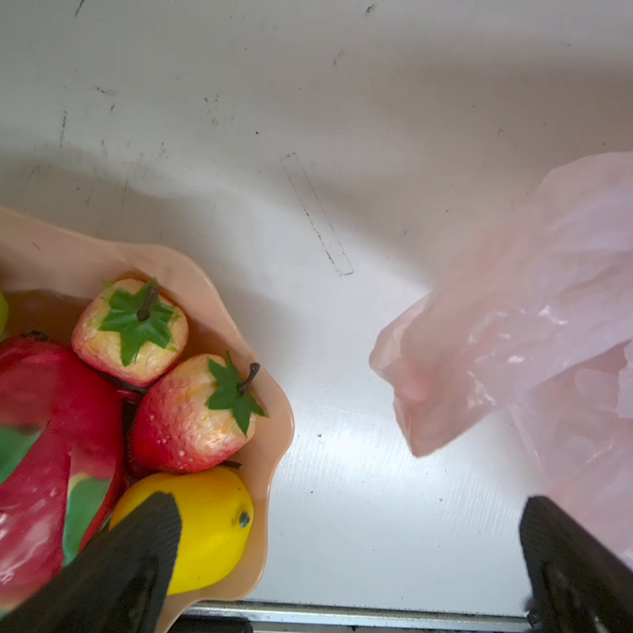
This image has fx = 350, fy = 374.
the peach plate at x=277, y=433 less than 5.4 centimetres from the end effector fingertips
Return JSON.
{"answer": false}

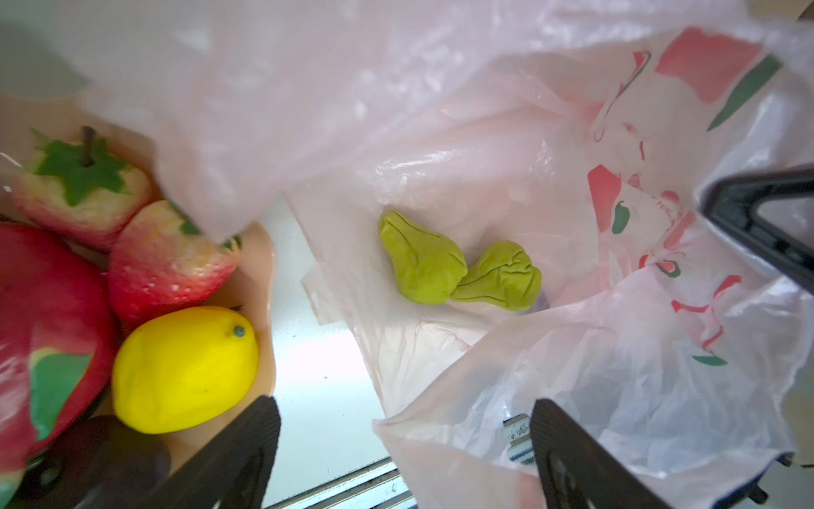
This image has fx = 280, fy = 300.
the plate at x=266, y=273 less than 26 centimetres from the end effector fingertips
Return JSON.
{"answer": true}

